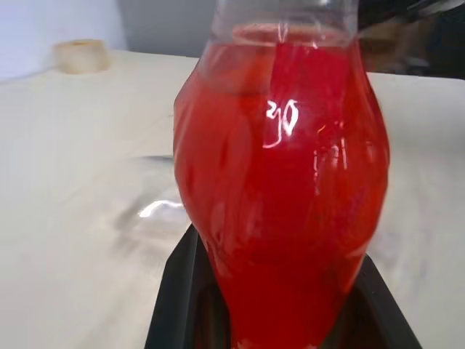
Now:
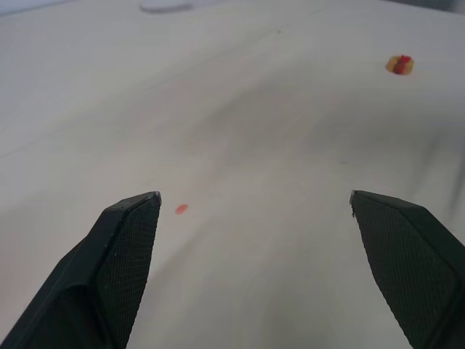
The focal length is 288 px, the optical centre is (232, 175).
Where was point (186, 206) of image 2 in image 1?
out of view
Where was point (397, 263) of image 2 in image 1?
on the gripper
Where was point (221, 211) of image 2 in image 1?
out of view
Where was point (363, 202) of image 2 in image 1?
on the gripper
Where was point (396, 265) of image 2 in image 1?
on the gripper
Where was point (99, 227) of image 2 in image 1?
on the gripper
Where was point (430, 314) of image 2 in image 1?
on the gripper
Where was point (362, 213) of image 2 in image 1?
on the gripper
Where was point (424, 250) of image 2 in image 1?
on the gripper
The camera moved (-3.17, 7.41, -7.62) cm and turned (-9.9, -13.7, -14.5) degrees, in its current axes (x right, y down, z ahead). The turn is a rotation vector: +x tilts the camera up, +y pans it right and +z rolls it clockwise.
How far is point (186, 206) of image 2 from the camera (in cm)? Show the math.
In image 1: out of view, so can't triangulate
Depth by eye ≈ 21.2 cm
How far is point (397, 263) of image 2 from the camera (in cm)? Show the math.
In image 1: it moves with the camera, so can't triangulate
Depth by eye ≈ 7.5 cm
